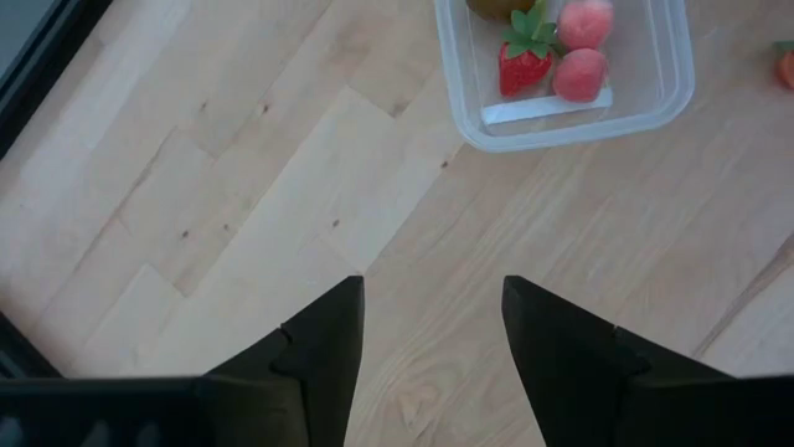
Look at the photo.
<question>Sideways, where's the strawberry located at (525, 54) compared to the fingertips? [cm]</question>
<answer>6.2 cm to the right</answer>
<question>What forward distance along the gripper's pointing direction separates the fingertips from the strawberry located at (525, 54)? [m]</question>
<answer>0.158 m</answer>
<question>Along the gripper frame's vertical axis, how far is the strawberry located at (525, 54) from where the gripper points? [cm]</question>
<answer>7.1 cm up</answer>
